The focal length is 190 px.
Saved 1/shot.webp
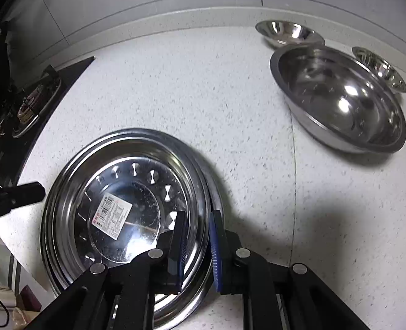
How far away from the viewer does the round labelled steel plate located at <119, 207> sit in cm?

16.2 centimetres

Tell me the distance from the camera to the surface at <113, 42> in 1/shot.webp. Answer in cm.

38.9 centimetres

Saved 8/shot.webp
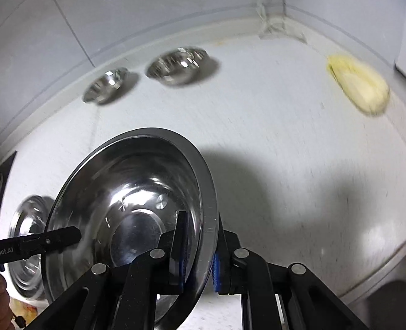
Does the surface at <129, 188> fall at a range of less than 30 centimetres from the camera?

yep

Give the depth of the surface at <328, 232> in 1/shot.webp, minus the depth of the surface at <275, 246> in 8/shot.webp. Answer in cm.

-4.6 centimetres

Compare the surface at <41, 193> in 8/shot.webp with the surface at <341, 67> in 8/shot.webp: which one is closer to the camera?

the surface at <341, 67> in 8/shot.webp

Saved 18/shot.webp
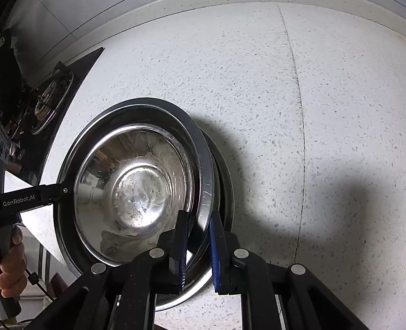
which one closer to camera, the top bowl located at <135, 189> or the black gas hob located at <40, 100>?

the top bowl

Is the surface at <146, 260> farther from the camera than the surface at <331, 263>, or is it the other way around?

the surface at <331, 263>

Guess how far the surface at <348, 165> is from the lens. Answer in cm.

13.6 centimetres

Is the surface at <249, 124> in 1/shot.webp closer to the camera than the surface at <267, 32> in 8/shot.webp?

yep

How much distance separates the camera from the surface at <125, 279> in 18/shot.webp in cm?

6.4 centimetres

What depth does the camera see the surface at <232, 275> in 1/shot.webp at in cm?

6.9 centimetres

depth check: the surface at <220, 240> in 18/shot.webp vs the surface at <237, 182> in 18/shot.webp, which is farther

the surface at <237, 182> in 18/shot.webp

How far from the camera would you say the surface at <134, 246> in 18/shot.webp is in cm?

14.8 centimetres

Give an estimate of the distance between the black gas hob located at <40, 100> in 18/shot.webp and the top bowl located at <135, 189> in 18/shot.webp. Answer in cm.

49.6 centimetres

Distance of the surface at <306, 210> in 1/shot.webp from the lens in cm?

14.2 centimetres

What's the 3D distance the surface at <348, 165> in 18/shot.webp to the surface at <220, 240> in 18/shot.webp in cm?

14.2 centimetres

